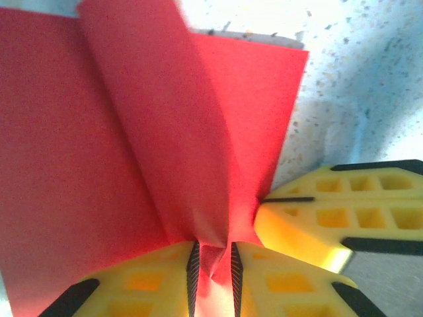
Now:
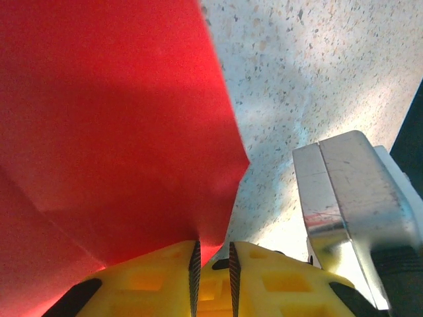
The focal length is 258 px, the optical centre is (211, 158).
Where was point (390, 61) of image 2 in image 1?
out of view
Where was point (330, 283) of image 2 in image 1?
on the gripper
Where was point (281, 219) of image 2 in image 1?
hidden
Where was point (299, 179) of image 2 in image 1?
moved
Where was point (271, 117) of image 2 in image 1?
hidden
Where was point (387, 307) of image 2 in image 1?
out of view
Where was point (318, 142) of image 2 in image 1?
moved
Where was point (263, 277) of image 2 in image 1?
on the gripper
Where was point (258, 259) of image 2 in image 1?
on the gripper
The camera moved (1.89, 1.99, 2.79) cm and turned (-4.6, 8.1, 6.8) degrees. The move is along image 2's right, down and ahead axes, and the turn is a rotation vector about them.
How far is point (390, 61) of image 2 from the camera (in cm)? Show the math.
Same point in image 1: out of view, so can't triangulate
Estimated depth ≈ 23.7 cm
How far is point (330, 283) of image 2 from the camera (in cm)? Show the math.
Same point in image 1: it moves with the camera, so can't triangulate
Estimated depth ≈ 6.0 cm
